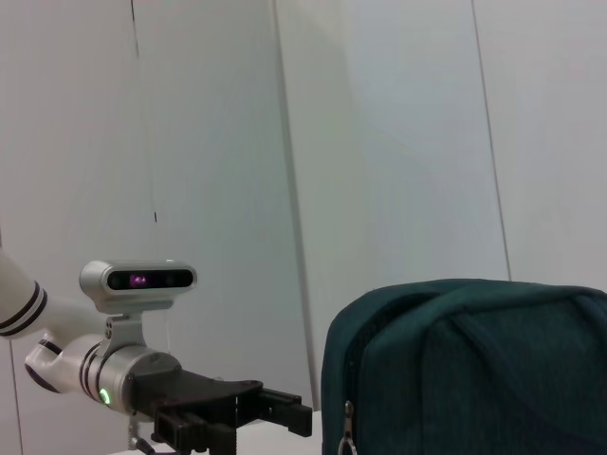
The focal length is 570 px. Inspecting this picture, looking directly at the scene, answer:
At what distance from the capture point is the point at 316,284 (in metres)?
1.346

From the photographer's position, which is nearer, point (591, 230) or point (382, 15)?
point (591, 230)

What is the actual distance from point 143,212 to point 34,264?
26.4 cm

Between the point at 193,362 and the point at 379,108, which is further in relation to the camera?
the point at 193,362

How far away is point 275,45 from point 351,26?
463mm

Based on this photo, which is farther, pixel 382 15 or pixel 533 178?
pixel 382 15

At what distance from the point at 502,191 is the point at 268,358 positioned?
2.773 feet

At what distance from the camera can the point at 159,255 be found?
137.5 cm

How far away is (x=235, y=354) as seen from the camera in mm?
1394

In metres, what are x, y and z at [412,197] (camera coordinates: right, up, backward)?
(0.163, 0.050, -0.915)

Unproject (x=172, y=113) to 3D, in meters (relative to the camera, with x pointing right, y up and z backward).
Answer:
(-0.337, 0.284, -1.410)

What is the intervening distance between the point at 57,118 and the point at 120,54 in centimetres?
21.5

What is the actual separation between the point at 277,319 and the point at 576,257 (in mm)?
882

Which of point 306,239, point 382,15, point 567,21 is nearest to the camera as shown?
point 567,21

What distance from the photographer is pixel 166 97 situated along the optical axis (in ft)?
4.629

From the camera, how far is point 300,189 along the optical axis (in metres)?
1.380

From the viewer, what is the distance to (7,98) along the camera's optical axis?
4.355ft

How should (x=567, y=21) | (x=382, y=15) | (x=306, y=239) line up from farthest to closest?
(x=306, y=239), (x=382, y=15), (x=567, y=21)

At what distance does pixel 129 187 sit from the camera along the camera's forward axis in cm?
137.3

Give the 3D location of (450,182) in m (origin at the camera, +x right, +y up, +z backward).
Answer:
(0.200, 0.067, -0.823)

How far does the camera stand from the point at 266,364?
140.9 centimetres

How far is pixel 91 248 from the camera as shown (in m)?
1.344

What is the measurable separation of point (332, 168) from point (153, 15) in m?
0.637
